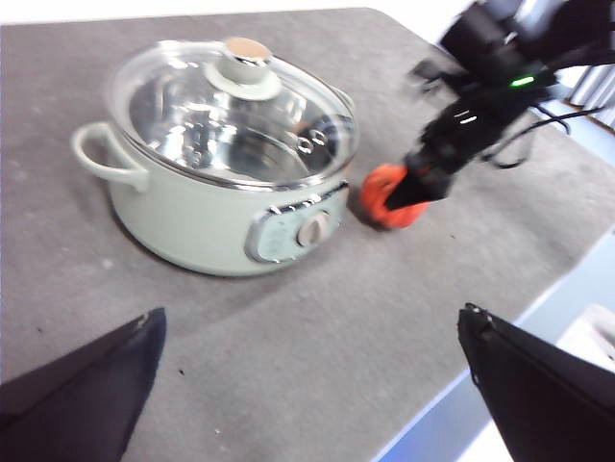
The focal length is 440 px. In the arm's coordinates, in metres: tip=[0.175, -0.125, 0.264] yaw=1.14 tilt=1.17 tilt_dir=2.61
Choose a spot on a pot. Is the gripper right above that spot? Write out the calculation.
Pot: at (216, 184)
Going straight down, the gripper lands: below the image
Offset right in the image ≈ -0.050 m
Offset up in the image ≈ 0.198 m
Image right, in the arm's axes = (cos(yaw), sin(yaw)) = (cos(1.14), sin(1.14)) = (0.418, 0.909)
Image up, in the arm's axes = (-sin(yaw), cos(yaw)) = (-0.909, 0.418)
Move = offset right × image right + offset up × image up = -0.050 × (0.418, 0.909) + 0.198 × (-0.909, 0.418) = (-0.201, 0.037) m
Target = tip + move = (0.175, -0.125) + (-0.201, 0.037) = (-0.026, -0.088) m
Length of the move = √((-0.201)² + 0.037²) = 0.204 m
Lined up (within 0.02 m)? 0.204 ≥ 0.02, so no
